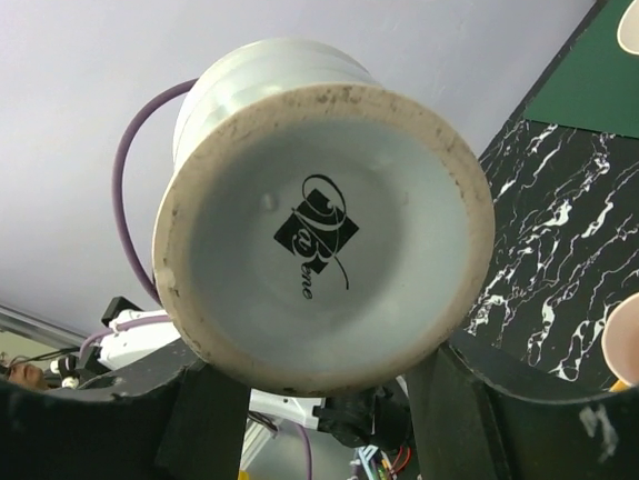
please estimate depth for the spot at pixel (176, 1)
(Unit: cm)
62.0 centimeters

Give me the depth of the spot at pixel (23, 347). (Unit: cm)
72.6 centimeters

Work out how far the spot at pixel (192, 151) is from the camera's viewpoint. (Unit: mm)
81 millimeters

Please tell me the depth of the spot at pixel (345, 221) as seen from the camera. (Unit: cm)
9.8 centimeters

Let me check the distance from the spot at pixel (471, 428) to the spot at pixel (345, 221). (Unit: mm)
51 millimeters

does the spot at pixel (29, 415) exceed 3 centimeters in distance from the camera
yes

